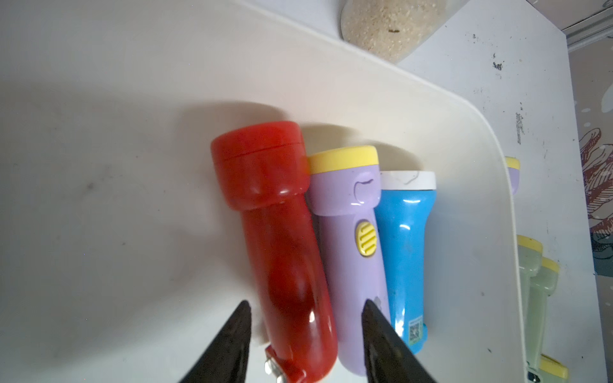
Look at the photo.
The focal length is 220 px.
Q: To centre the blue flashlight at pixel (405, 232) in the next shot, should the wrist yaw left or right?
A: right
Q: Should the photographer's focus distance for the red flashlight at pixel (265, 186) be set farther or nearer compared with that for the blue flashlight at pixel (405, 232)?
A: nearer
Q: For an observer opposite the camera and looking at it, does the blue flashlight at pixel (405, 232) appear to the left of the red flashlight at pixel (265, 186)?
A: yes
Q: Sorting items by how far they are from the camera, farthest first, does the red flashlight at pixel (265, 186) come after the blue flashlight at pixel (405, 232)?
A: yes
